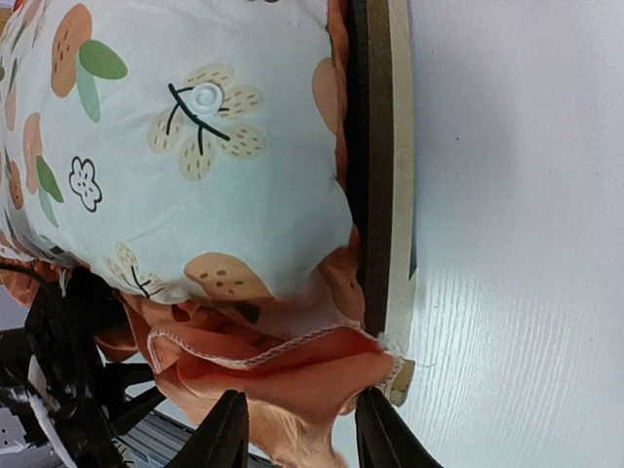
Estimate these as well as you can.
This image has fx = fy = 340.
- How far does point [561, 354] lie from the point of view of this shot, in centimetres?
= 18.2
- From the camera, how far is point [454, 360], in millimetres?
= 218
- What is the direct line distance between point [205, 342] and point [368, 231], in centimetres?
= 7.7
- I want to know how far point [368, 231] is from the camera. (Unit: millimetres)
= 124
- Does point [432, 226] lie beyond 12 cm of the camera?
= Yes.
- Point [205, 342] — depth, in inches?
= 4.9
